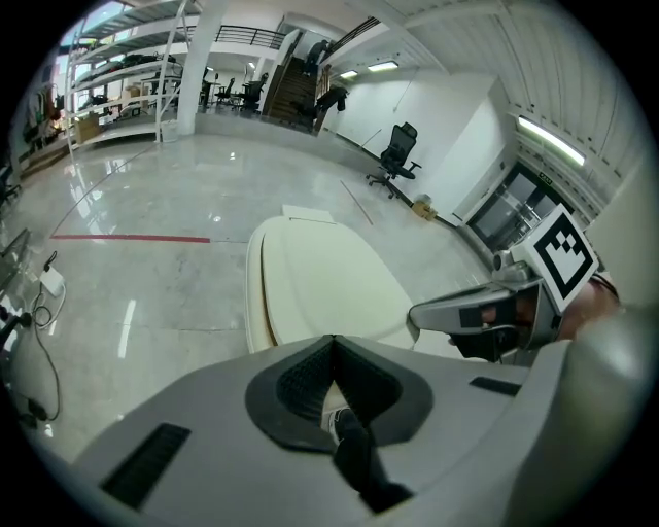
closer to camera (pixel x=191, y=293 vs pixel x=246, y=139):
pixel x=191, y=293
d(pixel x=459, y=270, pixel x=191, y=293) (feet):
8.0
pixel x=318, y=150 or pixel x=343, y=178 farther away:
pixel x=318, y=150
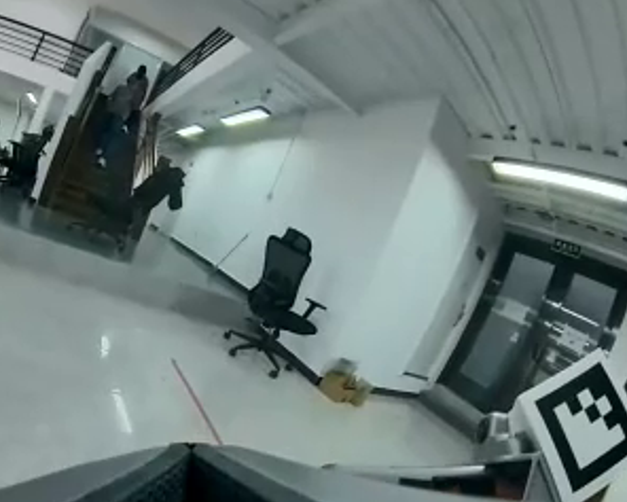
closer to camera (pixel x=452, y=206 vs pixel x=215, y=94):
pixel x=452, y=206
d(pixel x=452, y=206, the black office chair @ x=280, y=299) (feet):
6.5
